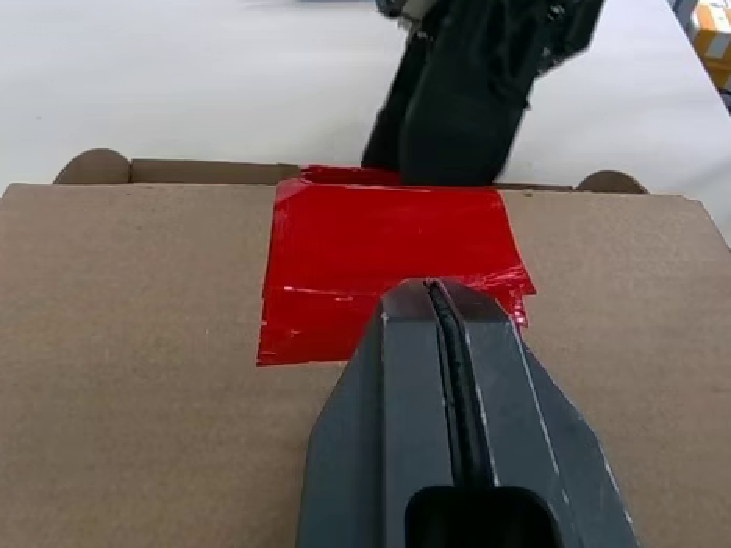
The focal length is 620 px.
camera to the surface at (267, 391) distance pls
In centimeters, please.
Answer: Approximately 9.8 cm.
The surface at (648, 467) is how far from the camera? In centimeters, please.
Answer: Approximately 9.4 cm.
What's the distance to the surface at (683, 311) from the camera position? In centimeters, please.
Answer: Approximately 11.5 cm.
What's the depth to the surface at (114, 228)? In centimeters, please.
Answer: Approximately 12.1 cm.
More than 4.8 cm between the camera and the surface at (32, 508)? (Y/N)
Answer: Y.
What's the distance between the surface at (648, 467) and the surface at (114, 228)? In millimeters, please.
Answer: Approximately 104 mm.
